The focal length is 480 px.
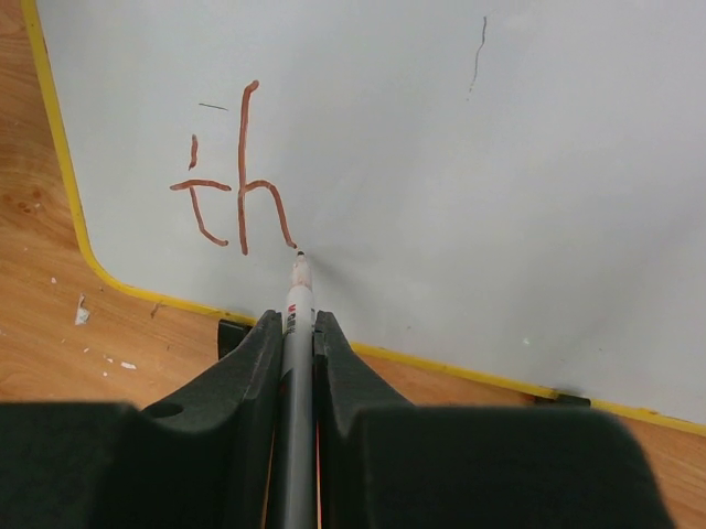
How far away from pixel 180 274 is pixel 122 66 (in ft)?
0.310

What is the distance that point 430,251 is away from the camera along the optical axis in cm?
18.9

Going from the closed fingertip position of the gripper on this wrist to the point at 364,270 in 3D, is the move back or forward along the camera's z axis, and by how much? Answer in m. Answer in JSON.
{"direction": "forward", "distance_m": 0.052}

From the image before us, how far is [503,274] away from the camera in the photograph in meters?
0.189

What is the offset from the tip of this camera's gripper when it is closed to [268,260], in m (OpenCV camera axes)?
(-0.021, -0.020, 0.057)

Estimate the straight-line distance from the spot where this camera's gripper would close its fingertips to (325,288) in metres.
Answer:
0.062

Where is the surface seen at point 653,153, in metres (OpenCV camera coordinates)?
(0.094, -0.035, 0.154)

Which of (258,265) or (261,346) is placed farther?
(258,265)

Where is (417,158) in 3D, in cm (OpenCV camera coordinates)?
(2.2, -3.7, 16.7)

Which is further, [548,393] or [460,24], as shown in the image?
[548,393]

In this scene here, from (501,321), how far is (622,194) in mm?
68

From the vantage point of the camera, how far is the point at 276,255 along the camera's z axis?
203 mm

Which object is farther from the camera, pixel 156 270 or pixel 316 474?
pixel 156 270

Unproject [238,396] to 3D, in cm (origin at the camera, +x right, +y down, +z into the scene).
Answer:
(-2.0, 2.3, 8.2)

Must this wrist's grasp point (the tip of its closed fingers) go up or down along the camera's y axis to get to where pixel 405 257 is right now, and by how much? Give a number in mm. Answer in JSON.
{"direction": "up", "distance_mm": 22}

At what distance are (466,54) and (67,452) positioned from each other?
14.8 cm

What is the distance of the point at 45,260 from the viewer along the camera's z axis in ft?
0.868

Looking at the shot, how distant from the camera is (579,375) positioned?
0.701 ft

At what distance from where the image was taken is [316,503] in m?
0.086

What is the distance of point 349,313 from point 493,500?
18.5cm

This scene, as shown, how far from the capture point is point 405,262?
0.194m

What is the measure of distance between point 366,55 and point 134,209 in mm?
121

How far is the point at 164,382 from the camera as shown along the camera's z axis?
247 mm

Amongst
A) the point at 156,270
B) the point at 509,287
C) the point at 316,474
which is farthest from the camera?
the point at 156,270

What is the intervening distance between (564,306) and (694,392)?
0.072 metres

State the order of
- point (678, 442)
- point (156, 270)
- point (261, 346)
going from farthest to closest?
point (678, 442) > point (156, 270) > point (261, 346)

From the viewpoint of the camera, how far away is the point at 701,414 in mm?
216
